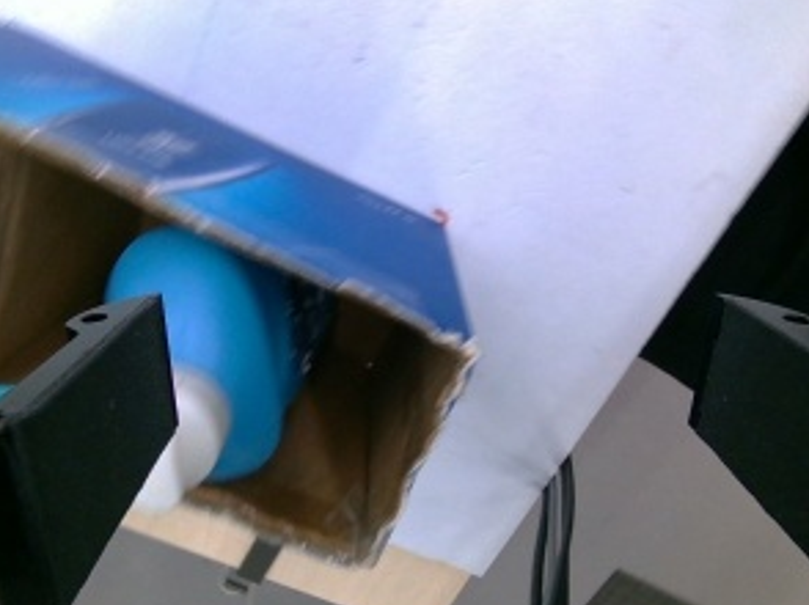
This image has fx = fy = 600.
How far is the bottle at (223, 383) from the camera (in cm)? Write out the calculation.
Actual span ≈ 7.8 cm
Edge pixels: (201, 241), (239, 478)
Span in the image = √((239 − 201)² + (478 − 241)²) = 240 px
Depth = focal length × actual span / span in the image = 600 × 7.8 / 240 = 19.5 cm
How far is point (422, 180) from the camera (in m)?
0.318
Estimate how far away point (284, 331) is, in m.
0.209
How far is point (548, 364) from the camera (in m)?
0.356
